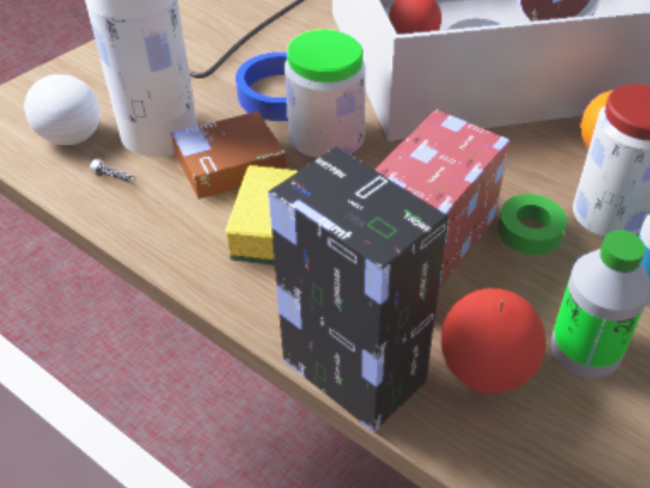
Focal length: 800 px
In the depth comparison of the spot at pixel column 377, row 31 and the bottle at column 601, row 306, the closer one is the bottle at column 601, row 306.
Between the spot at pixel column 62, row 116 and the spot at pixel column 290, row 248, the one that lies farther from the camera is the spot at pixel column 62, row 116.
In this photo, of the spot at pixel column 510, row 106 and the box at column 355, row 282, the more distant one is the spot at pixel column 510, row 106.
In the real scene, the spot at pixel column 290, row 248 and the bottle at column 601, row 306 are separated by 9 inches, point to point.
